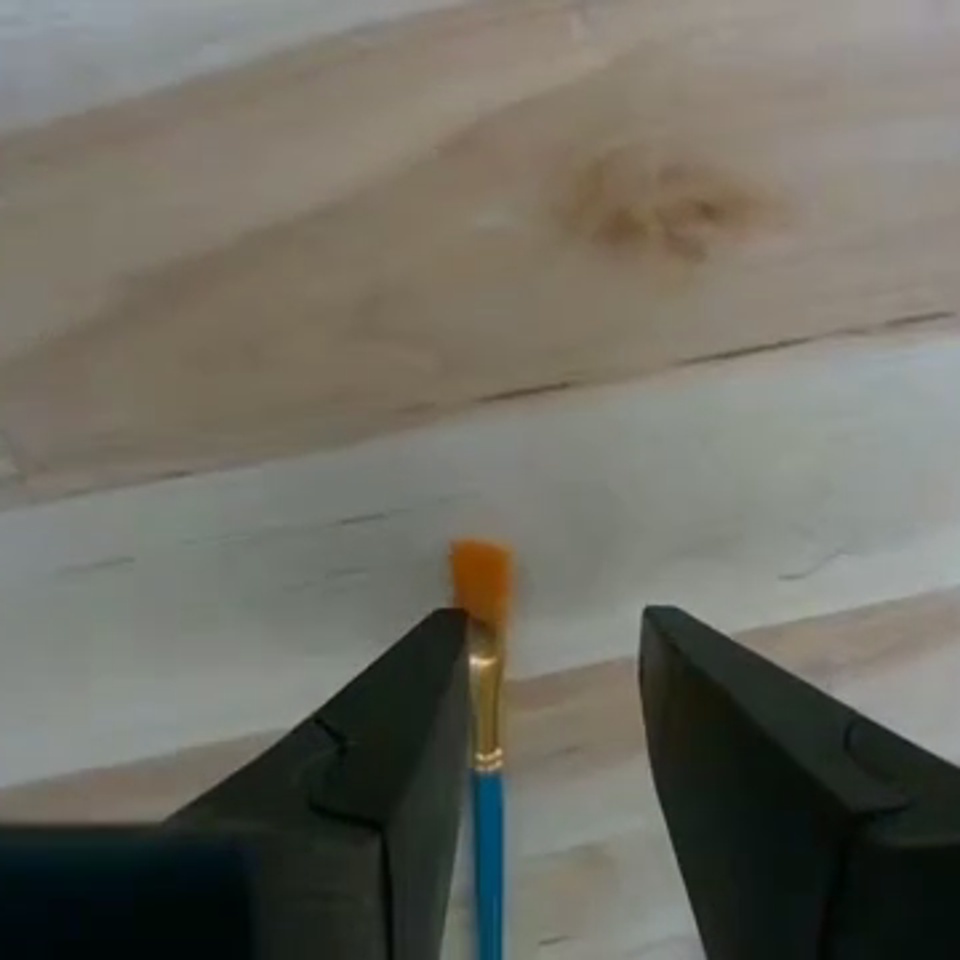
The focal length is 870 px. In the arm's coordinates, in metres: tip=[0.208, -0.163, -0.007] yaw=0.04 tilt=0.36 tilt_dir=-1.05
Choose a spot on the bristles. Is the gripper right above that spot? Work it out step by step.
Bristles: pixel (481, 577)
Going straight down, the gripper lands at: (547, 595)
Error right in the image ≈ -0.009 m
Error up in the image ≈ 0.005 m
Image right, in the arm's axes = (cos(yaw), sin(yaw)) = (cos(0.04), sin(0.04)) = (0.999, 0.040)
Image up, in the arm's axes = (-sin(yaw), cos(yaw)) = (-0.040, 0.999)
Move = error right × image right + error up × image up = -0.009 × (0.999, 0.040) + 0.005 × (-0.040, 0.999) = (-0.009, 0.005) m
Target = tip + move = (0.208, -0.163) + (-0.009, 0.005) = (0.199, -0.158) m
Length of the move = √((-0.009)² + 0.005²) = 0.010 m
Lined up (within 0.02 m)? 0.010 < 0.02, so yes
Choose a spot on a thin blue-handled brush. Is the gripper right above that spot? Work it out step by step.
Thin blue-handled brush: pixel (489, 804)
Going straight down, the gripper lands at: (547, 595)
Error right in the image ≈ -0.009 m
Error up in the image ≈ -0.043 m
Image right, in the arm's axes = (cos(yaw), sin(yaw)) = (cos(0.04), sin(0.04)) = (0.999, 0.040)
Image up, in the arm's axes = (-sin(yaw), cos(yaw)) = (-0.040, 0.999)
Move = error right × image right + error up × image up = -0.009 × (0.999, 0.040) + (-0.043) × (-0.040, 0.999) = (-0.007, -0.043) m
Target = tip + move = (0.208, -0.163) + (-0.007, -0.043) = (0.201, -0.206) m
Length of the move = √((-0.007)² + (-0.043)²) = 0.044 m
Lined up (within 0.02 m)? 0.044 ≥ 0.02, so no
